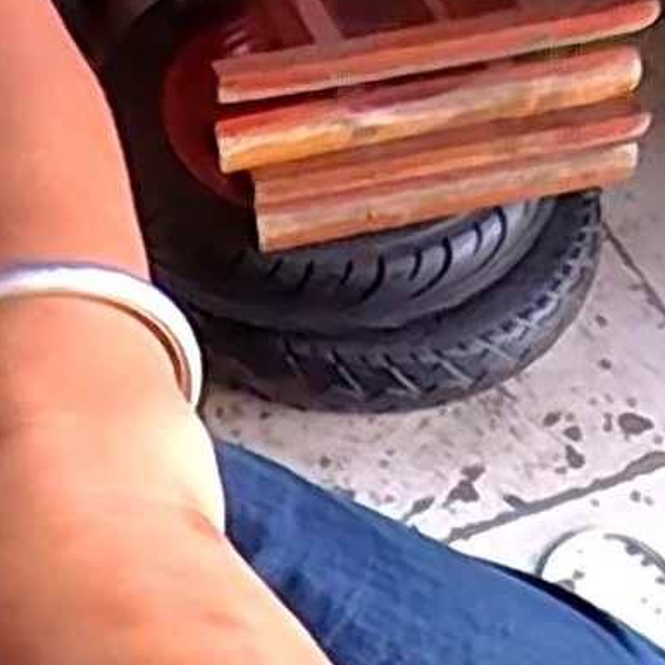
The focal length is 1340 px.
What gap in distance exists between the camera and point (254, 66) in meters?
0.883

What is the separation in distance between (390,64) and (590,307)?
1.498ft

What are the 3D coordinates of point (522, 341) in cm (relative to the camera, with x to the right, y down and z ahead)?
(15.0, 0.7, 107.2)

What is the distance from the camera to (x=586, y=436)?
1.184 meters

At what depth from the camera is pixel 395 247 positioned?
3.224 feet

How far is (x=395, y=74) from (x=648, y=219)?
1.705ft

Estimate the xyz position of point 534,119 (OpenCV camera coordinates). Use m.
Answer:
(0.145, -0.153, 0.968)

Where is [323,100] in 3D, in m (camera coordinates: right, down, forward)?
(-0.007, -0.163, 0.938)

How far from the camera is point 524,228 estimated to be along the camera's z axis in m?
1.033

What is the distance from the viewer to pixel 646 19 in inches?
37.17

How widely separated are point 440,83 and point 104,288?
734mm

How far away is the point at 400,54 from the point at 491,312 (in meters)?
0.249

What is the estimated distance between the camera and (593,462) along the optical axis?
117.0 cm

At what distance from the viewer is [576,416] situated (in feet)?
3.921

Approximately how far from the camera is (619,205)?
53.85 inches

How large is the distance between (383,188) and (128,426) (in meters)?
0.774

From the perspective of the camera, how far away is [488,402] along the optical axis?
1204 millimetres
